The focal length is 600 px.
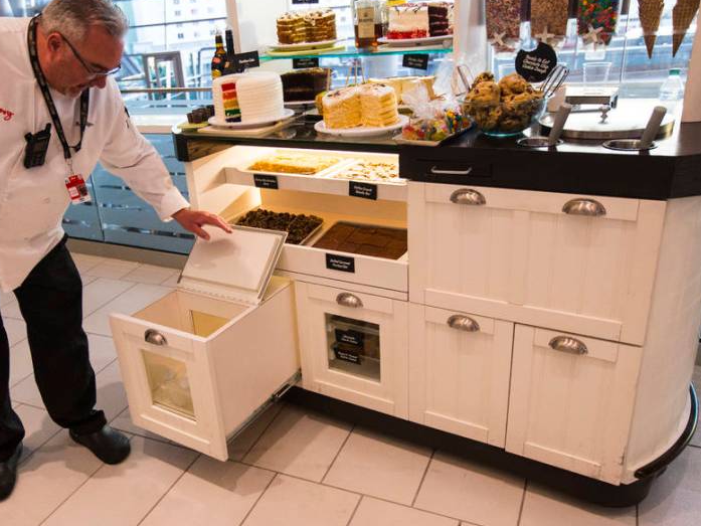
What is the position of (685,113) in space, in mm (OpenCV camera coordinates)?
(958, -430, 1785)

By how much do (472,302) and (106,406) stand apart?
1623mm

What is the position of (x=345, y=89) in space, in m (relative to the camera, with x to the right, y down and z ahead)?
(-0.02, -0.60, 2.07)

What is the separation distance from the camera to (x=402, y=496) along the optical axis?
1940 mm

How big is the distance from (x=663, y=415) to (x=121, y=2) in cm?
576

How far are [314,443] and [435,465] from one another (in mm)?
447

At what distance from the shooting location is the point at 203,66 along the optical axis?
4.45m

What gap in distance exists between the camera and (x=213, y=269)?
2.13m

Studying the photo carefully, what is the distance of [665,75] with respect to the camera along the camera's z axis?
1886mm

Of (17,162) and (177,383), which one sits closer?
(17,162)

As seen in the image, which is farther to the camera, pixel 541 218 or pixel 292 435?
pixel 292 435

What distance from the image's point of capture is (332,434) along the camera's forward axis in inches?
88.4

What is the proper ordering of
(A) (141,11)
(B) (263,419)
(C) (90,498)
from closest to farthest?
(C) (90,498) < (B) (263,419) < (A) (141,11)

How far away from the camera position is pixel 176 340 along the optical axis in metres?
1.79

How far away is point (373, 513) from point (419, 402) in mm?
387

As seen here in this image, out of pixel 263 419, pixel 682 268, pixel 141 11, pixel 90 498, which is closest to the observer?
pixel 682 268

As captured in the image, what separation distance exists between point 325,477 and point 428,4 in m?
1.67

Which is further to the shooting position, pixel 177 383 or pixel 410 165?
pixel 177 383

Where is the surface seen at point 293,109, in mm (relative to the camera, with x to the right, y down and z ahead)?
(-239, -636, 2467)

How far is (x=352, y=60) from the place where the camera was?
2.48 m

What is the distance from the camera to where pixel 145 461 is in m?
2.14

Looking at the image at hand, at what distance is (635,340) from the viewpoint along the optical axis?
1601 millimetres

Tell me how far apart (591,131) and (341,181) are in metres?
0.78
